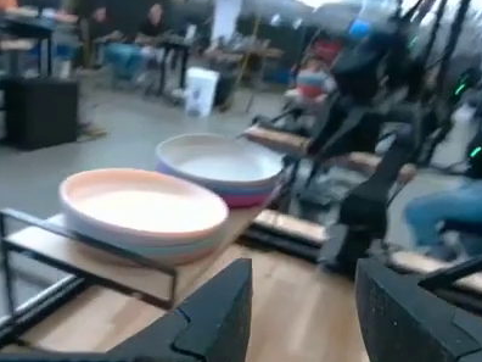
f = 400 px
Looking down the gripper's axis, the fingertips are behind the peach-pink plate located at 143,205 by 37 cm.
Relative to the gripper, the peach-pink plate located at 143,205 is on the left.
